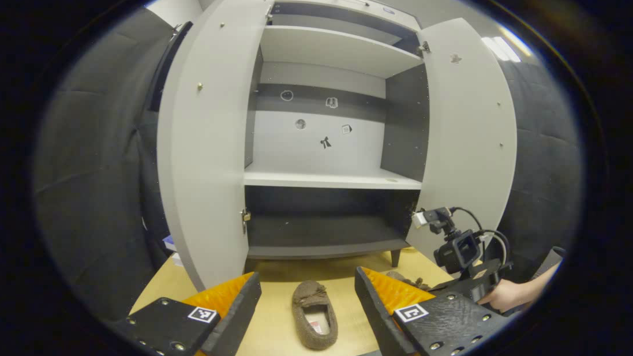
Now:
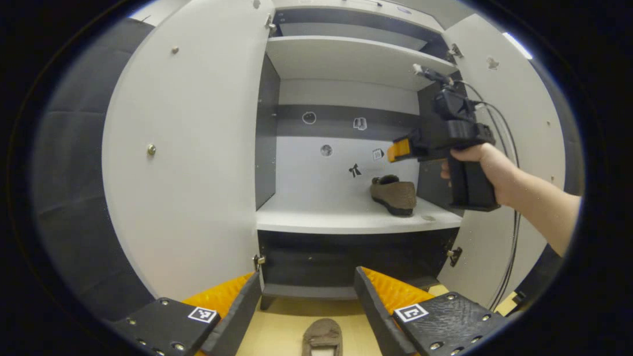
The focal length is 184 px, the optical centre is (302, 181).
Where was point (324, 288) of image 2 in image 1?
[302, 247]
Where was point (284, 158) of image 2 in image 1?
[262, 129]
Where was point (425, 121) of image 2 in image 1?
[389, 104]
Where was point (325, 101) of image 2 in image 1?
[302, 82]
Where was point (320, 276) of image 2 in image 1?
[297, 236]
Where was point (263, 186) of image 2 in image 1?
[246, 151]
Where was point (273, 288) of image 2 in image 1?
[256, 249]
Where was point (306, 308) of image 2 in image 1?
[286, 273]
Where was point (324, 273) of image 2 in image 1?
[301, 234]
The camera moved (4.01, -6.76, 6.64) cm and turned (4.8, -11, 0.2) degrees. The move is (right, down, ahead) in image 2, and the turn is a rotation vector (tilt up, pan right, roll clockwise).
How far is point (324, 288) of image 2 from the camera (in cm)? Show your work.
Match in image 1: (302, 247)
Lens distortion: too large to triangulate
Estimated depth ~ 42.6 cm
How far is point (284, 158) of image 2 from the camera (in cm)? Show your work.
Match in image 1: (262, 129)
Lens distortion: too large to triangulate
Estimated depth ~ 55.8 cm
